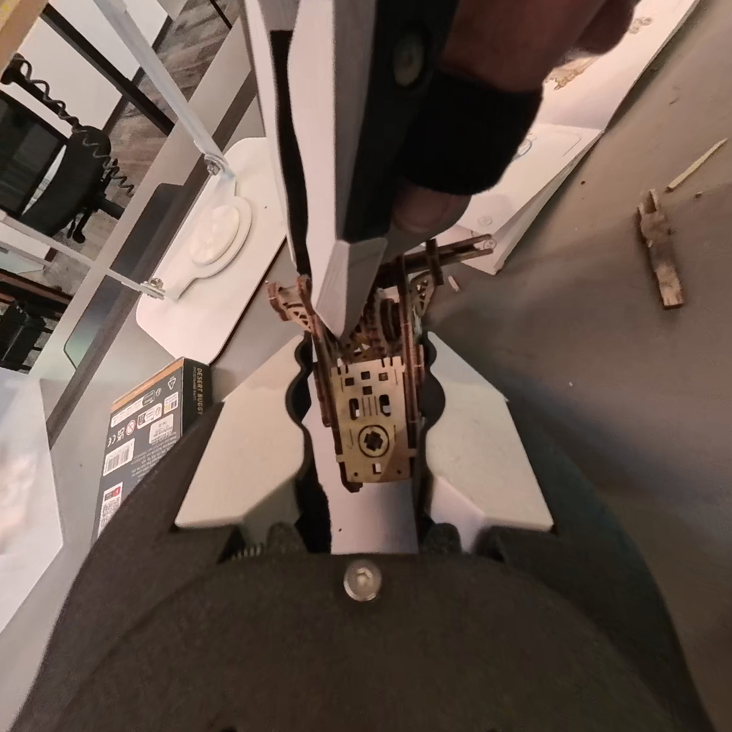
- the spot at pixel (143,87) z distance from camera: 314.9 centimetres
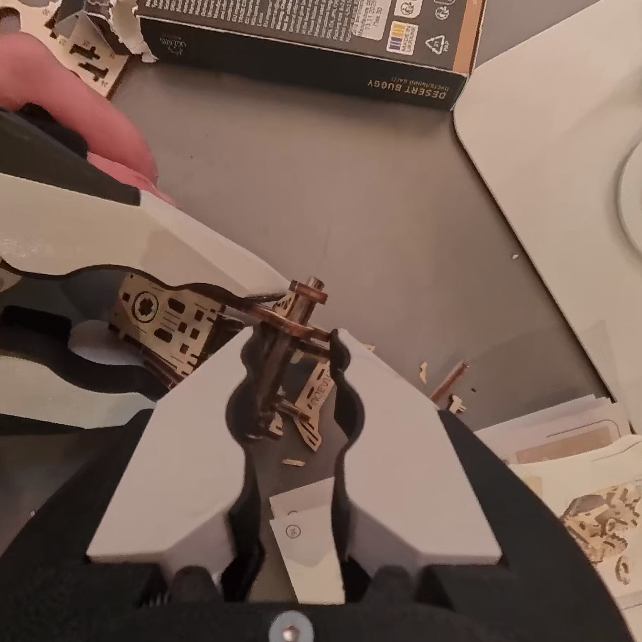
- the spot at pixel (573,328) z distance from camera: 19.5 centimetres
